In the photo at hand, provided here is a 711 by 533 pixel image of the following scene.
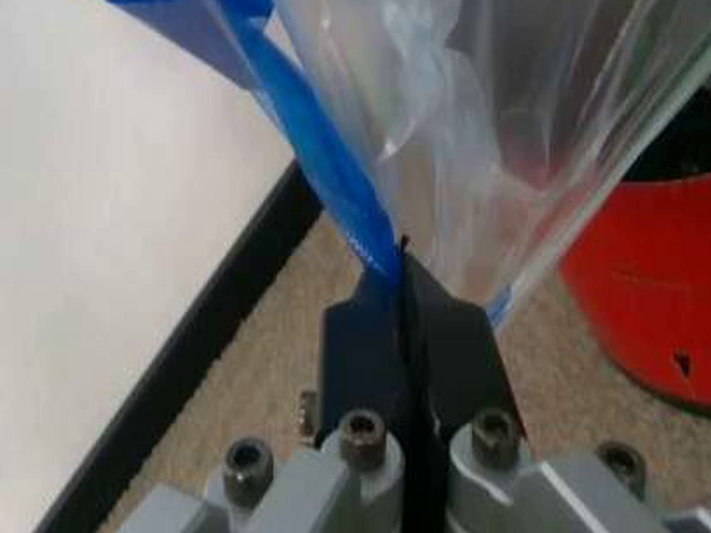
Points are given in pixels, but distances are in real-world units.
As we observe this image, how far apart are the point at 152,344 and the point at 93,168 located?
0.442 feet

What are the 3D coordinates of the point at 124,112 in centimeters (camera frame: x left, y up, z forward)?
(17.7, 8.8, 43.1)

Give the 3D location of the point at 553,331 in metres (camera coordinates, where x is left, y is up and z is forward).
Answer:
(-0.124, -0.031, 0.359)

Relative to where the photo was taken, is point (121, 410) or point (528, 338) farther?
point (121, 410)

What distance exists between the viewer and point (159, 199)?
467 millimetres

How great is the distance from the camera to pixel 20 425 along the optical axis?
1.558ft

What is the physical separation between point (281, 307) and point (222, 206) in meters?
0.088

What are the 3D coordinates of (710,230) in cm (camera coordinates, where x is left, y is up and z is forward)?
(-12.1, 0.9, 19.5)

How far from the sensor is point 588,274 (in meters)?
0.249

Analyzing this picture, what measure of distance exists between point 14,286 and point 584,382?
1.358 feet

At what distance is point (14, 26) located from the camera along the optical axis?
0.379 meters

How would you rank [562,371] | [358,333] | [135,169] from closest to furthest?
[358,333] < [562,371] < [135,169]

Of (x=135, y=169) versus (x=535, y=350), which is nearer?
(x=535, y=350)

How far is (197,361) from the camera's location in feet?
1.750

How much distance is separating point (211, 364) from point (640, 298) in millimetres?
402

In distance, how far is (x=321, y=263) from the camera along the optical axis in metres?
0.519

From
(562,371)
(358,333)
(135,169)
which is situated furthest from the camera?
(135,169)

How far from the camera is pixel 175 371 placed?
1.725 ft

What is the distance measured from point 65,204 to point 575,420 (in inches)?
14.97

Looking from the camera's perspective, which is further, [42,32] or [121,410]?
[121,410]

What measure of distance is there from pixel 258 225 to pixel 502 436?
0.446 m

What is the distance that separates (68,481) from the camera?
1.694 feet

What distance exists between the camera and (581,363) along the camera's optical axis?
34.0 centimetres
